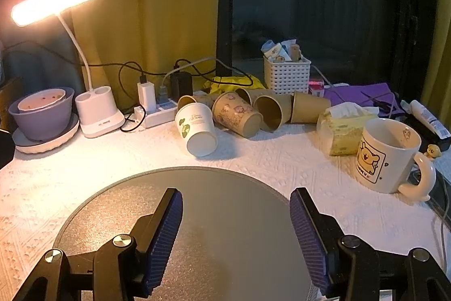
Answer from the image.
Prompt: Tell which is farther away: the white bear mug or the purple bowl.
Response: purple bowl

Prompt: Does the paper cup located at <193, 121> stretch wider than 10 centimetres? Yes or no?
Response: No

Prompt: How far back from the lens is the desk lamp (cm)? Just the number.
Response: 50.3

